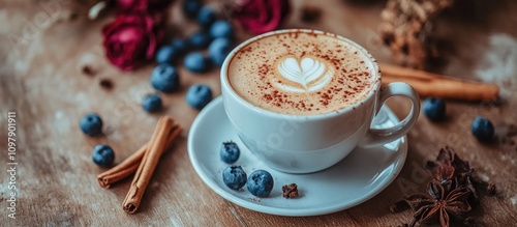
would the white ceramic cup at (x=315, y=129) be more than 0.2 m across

no

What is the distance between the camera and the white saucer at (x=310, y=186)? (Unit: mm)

Depth: 548 mm.

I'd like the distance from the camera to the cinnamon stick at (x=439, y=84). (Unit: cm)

Somewhere near 64.1 cm.

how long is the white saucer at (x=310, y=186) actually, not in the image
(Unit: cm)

Best guess, 13.2 cm.

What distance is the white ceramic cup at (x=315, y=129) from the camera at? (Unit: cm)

Approximately 51.0 cm.

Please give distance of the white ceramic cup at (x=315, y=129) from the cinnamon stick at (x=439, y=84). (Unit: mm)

Close to 168 mm.

